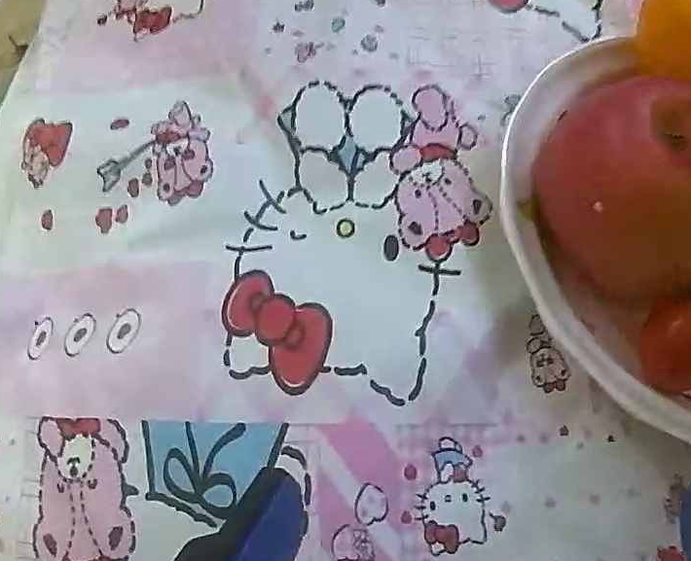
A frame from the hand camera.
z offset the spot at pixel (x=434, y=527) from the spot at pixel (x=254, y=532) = 8.7 cm
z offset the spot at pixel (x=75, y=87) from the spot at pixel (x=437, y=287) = 5.0 cm
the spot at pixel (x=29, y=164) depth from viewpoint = 24.4 cm
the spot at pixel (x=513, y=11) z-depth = 26.7 cm
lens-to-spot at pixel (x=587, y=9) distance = 26.8 cm
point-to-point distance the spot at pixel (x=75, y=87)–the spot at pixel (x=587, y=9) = 25.7 cm
